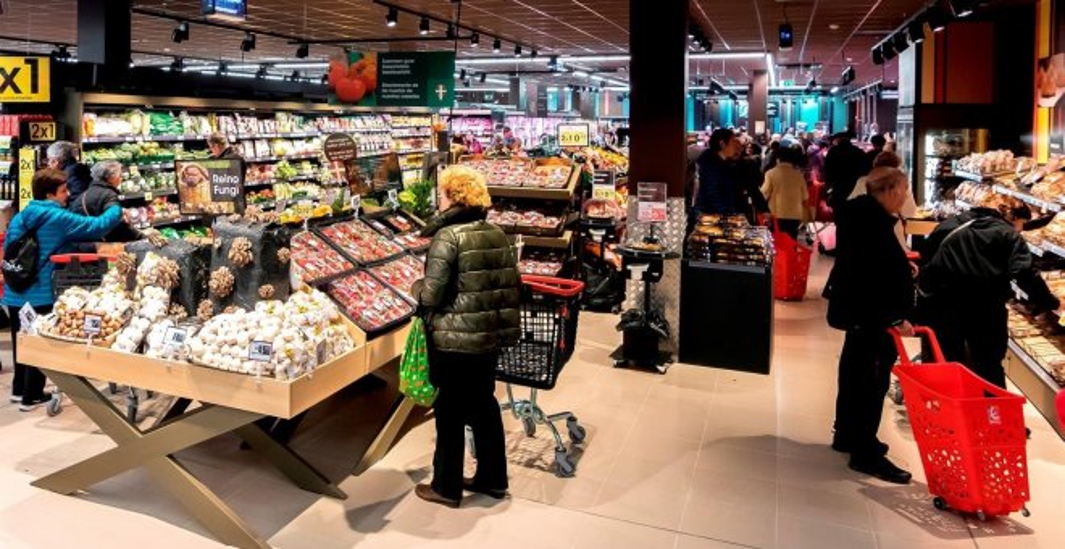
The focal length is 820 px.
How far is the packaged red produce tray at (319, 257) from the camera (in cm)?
415.4
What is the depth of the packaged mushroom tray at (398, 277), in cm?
458.2
